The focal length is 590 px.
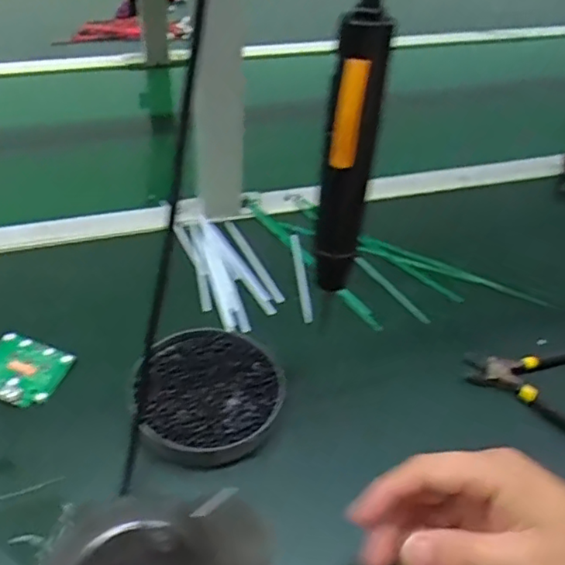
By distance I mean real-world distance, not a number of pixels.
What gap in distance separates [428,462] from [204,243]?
0.356m

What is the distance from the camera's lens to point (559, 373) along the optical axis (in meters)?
0.494

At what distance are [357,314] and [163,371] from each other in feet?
0.616

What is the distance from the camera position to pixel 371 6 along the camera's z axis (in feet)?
1.045

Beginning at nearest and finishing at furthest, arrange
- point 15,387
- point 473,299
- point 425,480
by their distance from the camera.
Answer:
point 425,480 → point 15,387 → point 473,299

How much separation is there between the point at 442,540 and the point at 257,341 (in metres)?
0.236

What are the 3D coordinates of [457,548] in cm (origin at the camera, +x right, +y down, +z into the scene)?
(8.7, 13.2, 29.0)

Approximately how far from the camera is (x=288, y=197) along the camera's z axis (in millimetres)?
673

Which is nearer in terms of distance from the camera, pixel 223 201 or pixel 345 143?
pixel 345 143

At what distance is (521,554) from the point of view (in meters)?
0.289

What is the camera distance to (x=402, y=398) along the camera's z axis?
1.542 ft

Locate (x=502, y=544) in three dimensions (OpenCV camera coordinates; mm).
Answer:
(110, 131, 293)

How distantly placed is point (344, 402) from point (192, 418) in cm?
12.0

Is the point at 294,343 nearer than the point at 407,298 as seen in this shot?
Yes

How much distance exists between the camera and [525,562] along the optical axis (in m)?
0.287

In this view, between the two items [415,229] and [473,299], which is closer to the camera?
[473,299]

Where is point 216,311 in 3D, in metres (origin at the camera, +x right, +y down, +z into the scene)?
(-0.061, 0.027, 0.537)

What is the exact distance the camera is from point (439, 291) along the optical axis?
56.7cm

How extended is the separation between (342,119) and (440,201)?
0.399m

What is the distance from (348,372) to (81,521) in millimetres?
226

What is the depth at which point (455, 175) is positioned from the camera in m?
0.735

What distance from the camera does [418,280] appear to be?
58.0 cm

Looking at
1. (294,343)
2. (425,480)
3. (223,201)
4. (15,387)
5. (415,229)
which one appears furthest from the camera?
(415,229)
